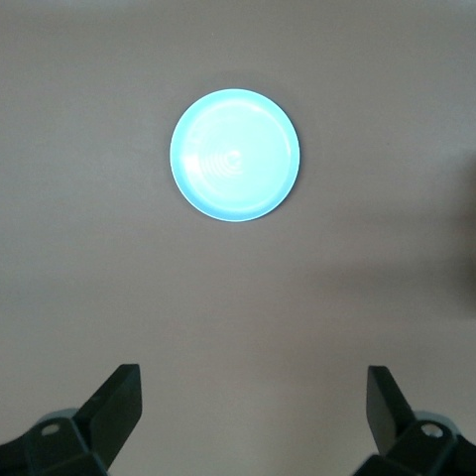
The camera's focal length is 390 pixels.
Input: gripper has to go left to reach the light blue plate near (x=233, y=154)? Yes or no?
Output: yes
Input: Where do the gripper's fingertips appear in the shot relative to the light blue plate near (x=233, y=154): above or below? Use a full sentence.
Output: The gripper's fingertips appear below the light blue plate near (x=233, y=154) in the shot.
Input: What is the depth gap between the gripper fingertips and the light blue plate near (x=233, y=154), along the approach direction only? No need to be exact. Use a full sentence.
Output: Ignoring sideways offset, the light blue plate near (x=233, y=154) is ahead of the fingertips along the gripper's pointing direction by 0.41 metres.
